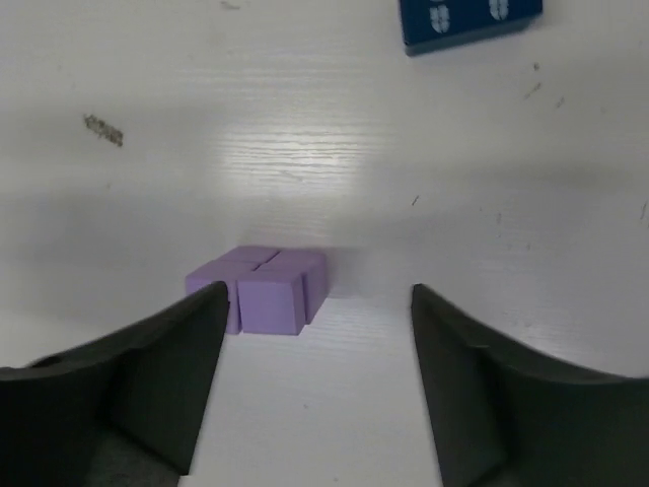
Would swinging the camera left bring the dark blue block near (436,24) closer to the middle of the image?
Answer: no
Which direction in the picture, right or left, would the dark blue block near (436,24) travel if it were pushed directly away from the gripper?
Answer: right
